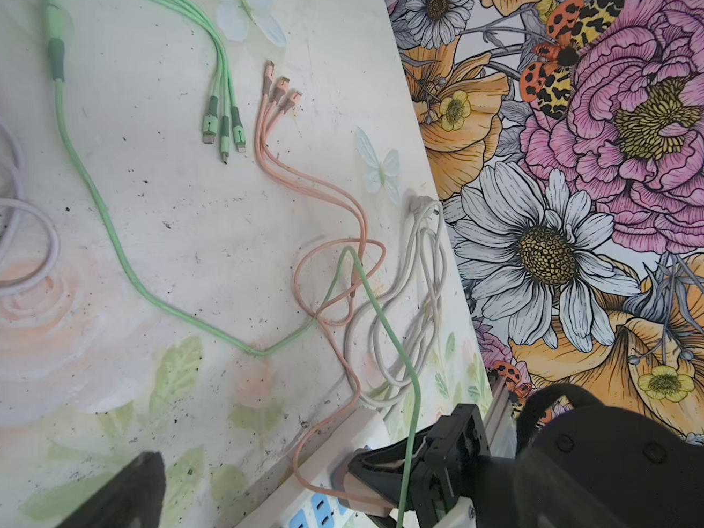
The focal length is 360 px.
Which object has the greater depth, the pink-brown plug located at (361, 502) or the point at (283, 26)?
The point at (283, 26) sits farther back.
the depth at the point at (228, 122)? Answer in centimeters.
It's 31.0 centimeters away.
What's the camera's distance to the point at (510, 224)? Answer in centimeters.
Approximately 66.0 centimeters.
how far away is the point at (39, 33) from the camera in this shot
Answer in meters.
0.217 meters from the camera.
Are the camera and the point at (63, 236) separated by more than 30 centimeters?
no
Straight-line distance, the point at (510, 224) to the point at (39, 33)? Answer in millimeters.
Somewhere around 653 millimeters.
